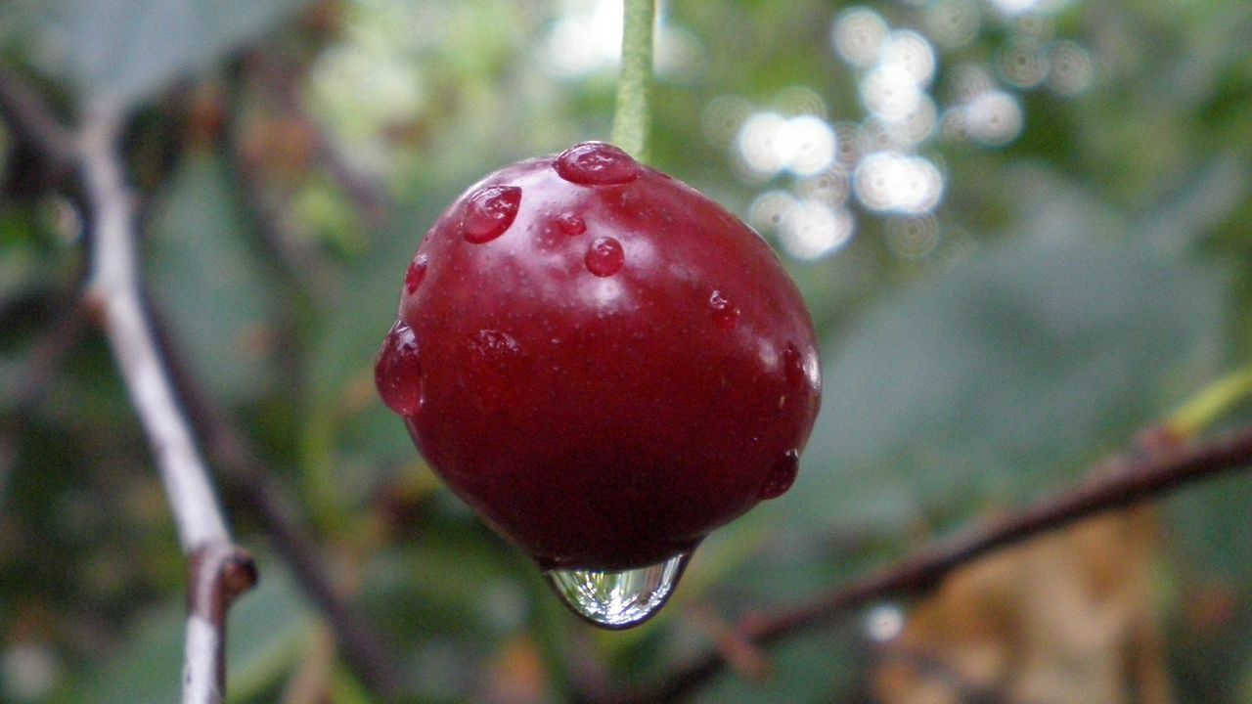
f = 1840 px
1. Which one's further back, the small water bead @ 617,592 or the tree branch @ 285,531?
The tree branch
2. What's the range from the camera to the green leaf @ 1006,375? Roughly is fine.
16 centimetres
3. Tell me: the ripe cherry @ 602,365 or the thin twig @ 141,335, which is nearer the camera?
The ripe cherry
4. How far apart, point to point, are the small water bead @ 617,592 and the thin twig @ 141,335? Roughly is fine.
3 centimetres
